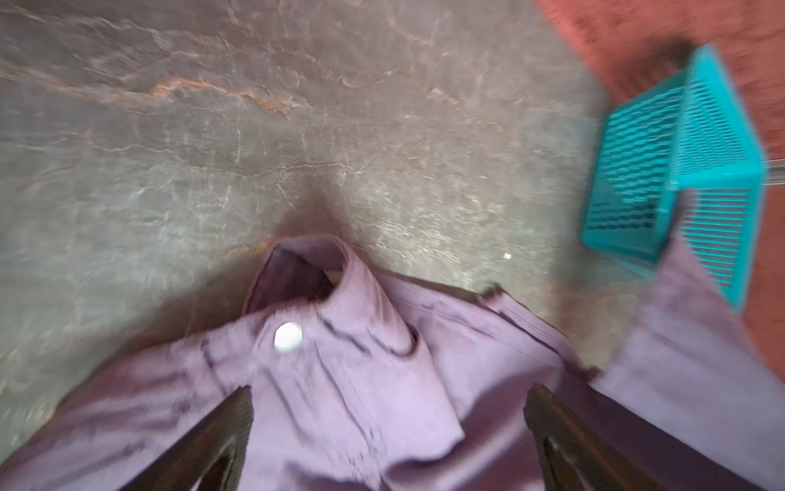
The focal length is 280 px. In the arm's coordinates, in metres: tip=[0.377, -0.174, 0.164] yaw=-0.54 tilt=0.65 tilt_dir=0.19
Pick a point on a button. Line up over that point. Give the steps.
Button: at (288, 337)
Spot straight below the gripper: (330, 333)
Gap right in the image ≈ -0.020 m
Gap up in the image ≈ -0.005 m
Image right, in the arm's axes = (cos(yaw), sin(yaw)) = (cos(-0.54), sin(-0.54)) = (0.858, -0.514)
Image up, in the arm's axes = (-sin(yaw), cos(yaw)) = (0.514, 0.858)
Move = gap right · image right + gap up · image up = -0.020 · (0.858, -0.514) + (-0.005) · (0.514, 0.858) = (-0.020, 0.006) m
New position = tip + move = (0.377, -0.174) + (-0.020, 0.006) = (0.357, -0.168) m
Distance to move = √((-0.020)² + 0.006²) = 0.021 m
Lined up to begin with (within 0.02 m)? 0.021 ≥ 0.02, so no
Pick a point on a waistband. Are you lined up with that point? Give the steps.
Waistband: at (297, 271)
Spot straight below the gripper: (330, 333)
Gap right in the image ≈ -0.005 m
Gap up in the image ≈ 0.025 m
Image right, in the arm's axes = (cos(yaw), sin(yaw)) = (cos(-0.54), sin(-0.54)) = (0.858, -0.514)
Image up, in the arm's axes = (-sin(yaw), cos(yaw)) = (0.514, 0.858)
Move = gap right · image right + gap up · image up = -0.005 · (0.858, -0.514) + 0.025 · (0.514, 0.858) = (0.009, 0.024) m
New position = tip + move = (0.377, -0.174) + (0.009, 0.024) = (0.386, -0.150) m
Distance to move = √(0.009² + 0.024²) = 0.026 m
Lined up (within 0.02 m)? 0.026 ≥ 0.02, so no
